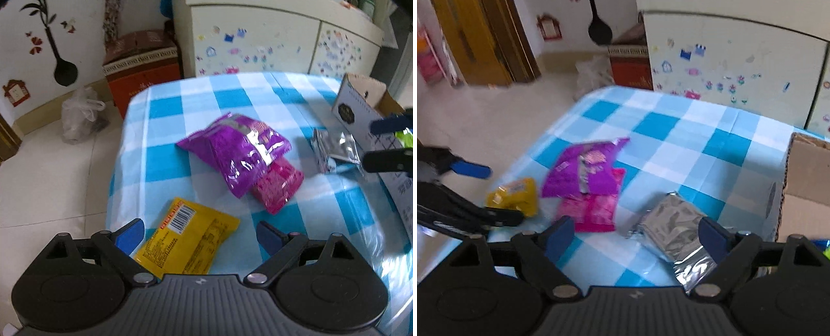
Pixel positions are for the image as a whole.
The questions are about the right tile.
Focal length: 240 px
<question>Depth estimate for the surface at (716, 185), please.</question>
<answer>About 25.5 centimeters.</answer>
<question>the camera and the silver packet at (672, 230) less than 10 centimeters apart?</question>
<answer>No.</answer>
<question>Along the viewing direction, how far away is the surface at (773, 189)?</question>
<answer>About 20.2 centimeters.</answer>
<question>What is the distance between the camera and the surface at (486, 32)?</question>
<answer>About 101.0 centimeters.</answer>
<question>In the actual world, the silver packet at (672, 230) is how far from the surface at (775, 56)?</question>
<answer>About 25.1 centimeters.</answer>
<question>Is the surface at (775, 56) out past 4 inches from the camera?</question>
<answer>Yes.</answer>
